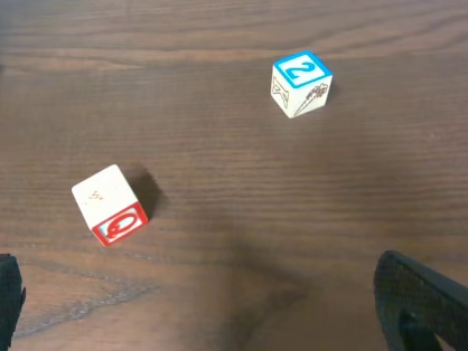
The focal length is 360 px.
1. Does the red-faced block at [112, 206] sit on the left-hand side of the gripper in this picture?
Yes.
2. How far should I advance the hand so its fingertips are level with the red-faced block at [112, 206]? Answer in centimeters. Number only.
10.0
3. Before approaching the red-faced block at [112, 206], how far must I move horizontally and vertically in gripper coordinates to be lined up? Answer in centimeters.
left by 4.6, then down by 4.3
